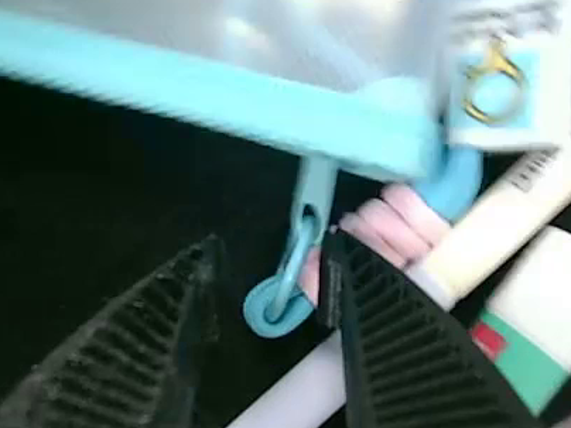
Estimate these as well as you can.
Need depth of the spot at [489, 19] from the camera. 0.135 m.
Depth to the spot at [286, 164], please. 0.144 m.
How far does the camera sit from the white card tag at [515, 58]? 0.133 m.
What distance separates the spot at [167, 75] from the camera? 0.114 m.
